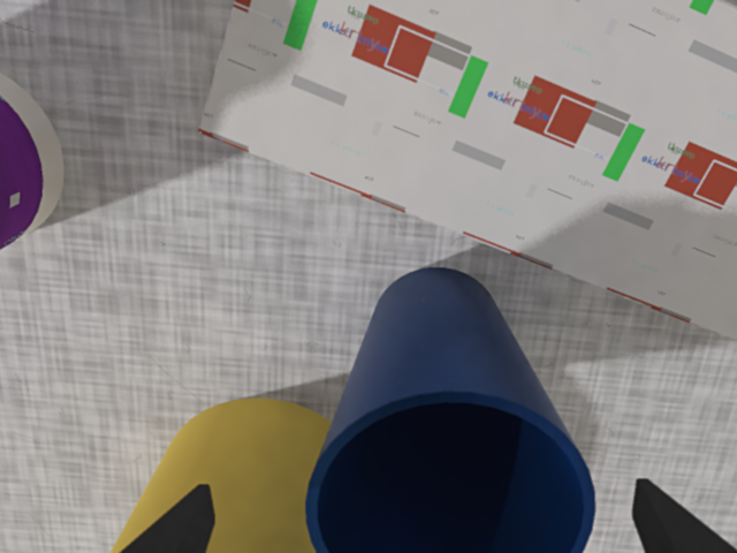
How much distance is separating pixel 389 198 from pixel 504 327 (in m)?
0.056

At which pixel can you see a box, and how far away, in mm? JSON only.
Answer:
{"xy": [593, 145], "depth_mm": 202}

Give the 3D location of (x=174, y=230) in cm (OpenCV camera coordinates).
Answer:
(-7.3, -1.7, 25.7)

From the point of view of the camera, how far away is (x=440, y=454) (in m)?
0.232

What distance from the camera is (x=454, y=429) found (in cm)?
24.3

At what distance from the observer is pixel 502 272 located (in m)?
0.255

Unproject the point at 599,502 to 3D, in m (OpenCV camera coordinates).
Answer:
(0.104, 0.102, 0.293)

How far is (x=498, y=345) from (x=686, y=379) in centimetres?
12.5

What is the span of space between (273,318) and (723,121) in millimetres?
174

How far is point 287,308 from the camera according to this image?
10.48 inches

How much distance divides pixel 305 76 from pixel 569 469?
0.134m

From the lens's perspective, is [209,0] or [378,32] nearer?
[378,32]

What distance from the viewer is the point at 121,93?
0.783 feet

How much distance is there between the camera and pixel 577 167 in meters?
0.204

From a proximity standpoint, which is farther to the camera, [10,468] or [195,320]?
[10,468]

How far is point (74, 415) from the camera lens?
0.291 meters

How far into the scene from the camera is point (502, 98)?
0.650 feet

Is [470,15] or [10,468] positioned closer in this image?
[470,15]

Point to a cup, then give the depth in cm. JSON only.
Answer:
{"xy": [446, 448], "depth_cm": 23.4}
